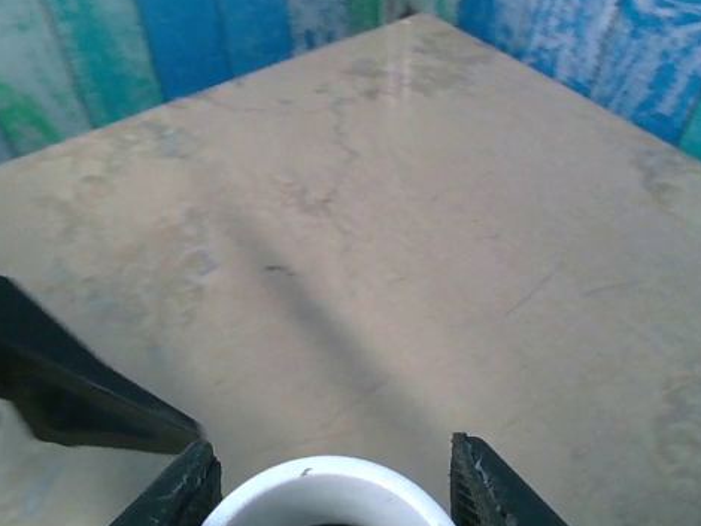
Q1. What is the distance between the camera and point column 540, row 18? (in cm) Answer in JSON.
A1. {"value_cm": 57.3}

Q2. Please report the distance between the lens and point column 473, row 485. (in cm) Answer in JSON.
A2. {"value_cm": 8.4}

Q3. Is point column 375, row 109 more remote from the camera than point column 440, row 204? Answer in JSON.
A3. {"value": true}

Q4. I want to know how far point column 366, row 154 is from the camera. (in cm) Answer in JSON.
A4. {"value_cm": 49.7}

